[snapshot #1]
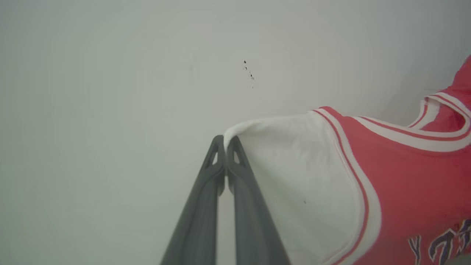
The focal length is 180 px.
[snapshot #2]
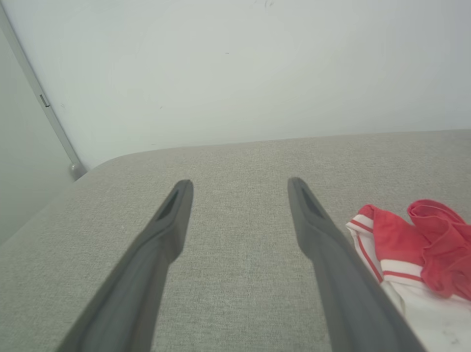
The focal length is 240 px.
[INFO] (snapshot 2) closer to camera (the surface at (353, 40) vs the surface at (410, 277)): The surface at (410, 277)
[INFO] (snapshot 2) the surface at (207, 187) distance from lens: 36cm
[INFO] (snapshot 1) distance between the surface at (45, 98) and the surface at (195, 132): 25cm
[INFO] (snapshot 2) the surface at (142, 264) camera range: 7cm
